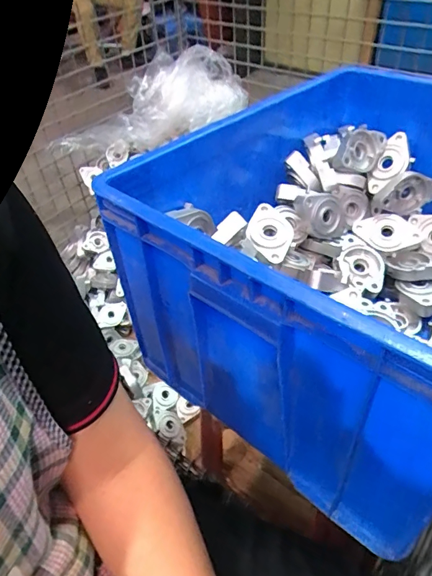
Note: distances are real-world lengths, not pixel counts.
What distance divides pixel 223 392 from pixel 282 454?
94 millimetres

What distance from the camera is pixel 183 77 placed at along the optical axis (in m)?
1.216

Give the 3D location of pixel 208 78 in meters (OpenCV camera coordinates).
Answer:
(-0.021, -0.608, 1.217)

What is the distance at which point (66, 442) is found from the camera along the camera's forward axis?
0.288 metres

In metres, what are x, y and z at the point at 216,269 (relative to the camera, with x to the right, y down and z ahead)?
(0.001, -0.016, 0.357)

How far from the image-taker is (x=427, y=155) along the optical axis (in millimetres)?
706

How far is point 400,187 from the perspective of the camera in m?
0.675

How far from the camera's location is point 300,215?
62.0 centimetres

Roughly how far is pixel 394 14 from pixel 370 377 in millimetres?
1127

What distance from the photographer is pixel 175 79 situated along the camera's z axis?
1.219 m

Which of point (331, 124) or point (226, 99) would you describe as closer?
point (331, 124)

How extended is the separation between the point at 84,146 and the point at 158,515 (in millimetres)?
1059

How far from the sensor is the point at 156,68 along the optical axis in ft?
4.026

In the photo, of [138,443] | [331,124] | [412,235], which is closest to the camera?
[138,443]

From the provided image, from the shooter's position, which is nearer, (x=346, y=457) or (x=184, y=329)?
(x=346, y=457)

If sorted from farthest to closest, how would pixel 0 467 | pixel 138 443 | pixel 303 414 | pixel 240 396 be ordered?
pixel 240 396 → pixel 303 414 → pixel 138 443 → pixel 0 467

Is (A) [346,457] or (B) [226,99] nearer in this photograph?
(A) [346,457]

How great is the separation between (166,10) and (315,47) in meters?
0.493

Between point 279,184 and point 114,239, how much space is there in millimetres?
288

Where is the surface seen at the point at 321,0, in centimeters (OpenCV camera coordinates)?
(24.7, -67.3, 98.4)

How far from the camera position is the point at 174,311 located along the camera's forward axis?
1.517ft

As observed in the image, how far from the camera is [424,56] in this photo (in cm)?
97.5

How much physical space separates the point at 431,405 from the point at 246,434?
0.926 feet
